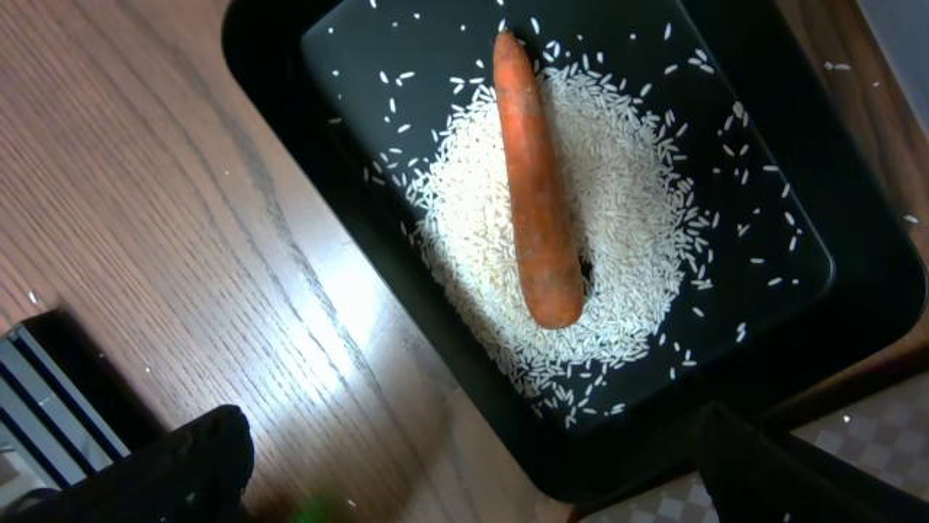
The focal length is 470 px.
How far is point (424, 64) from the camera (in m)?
0.223
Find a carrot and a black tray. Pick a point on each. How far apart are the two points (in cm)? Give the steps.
Carrot: at (546, 249), depth ≈ 21.0 cm
Black tray: at (857, 268), depth ≈ 21.5 cm
Difference across the image ≈ 14.5 cm
Depth difference = 21.5 − 21.0 = 0.5 cm
Total distance = √(difference across the image² + depth difference²) = √(14.5² + 0.5²) = 14.5 cm
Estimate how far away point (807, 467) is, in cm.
6.5
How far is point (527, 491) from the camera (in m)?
0.267
